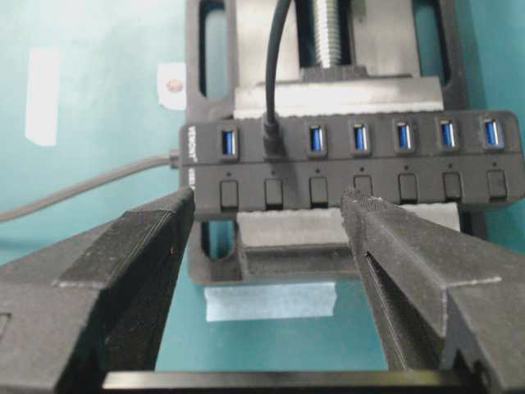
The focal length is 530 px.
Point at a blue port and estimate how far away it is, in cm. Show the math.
Position in the image: (404, 129)
Endpoints: (403, 122), (406, 149)
Span in pixels = sqrt((406 - 403)**2 + (149 - 122)**2) = 27 px
Physical span ~ 1.3 cm
Distance = focal length * physical span / span in pixels = 530 * 1.3 / 27 = 25.5 cm
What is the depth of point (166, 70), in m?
0.32
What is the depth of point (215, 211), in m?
0.25
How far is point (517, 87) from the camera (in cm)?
31.7
